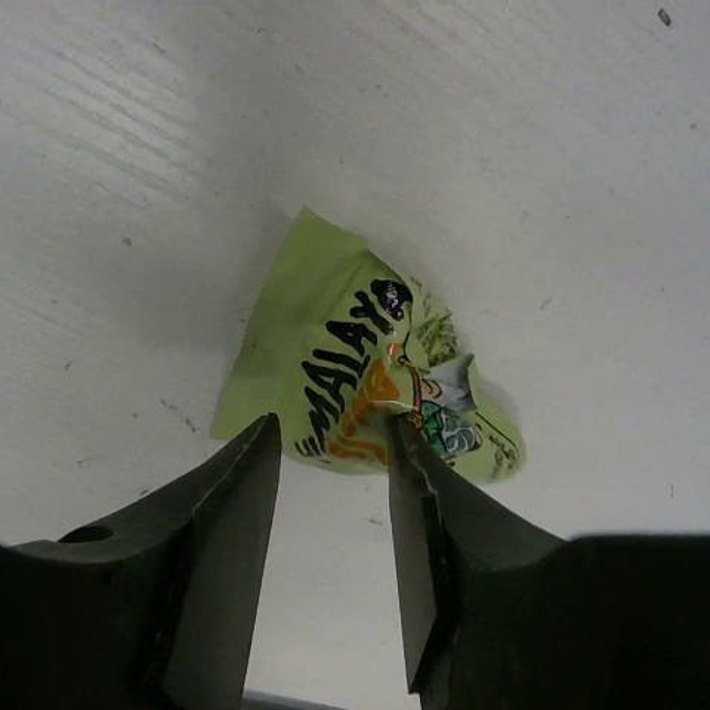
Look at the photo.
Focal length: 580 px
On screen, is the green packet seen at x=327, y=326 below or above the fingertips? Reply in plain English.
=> In the image, the green packet seen at x=327, y=326 is above the fingertips.
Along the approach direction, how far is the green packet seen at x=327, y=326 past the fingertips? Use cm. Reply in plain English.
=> The approach depth from the fingertips to the green packet seen at x=327, y=326 is about 1.6cm.
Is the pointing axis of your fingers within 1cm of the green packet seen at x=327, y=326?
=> no
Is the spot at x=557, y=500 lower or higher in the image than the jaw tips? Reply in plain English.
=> The spot at x=557, y=500 is lower in the image.
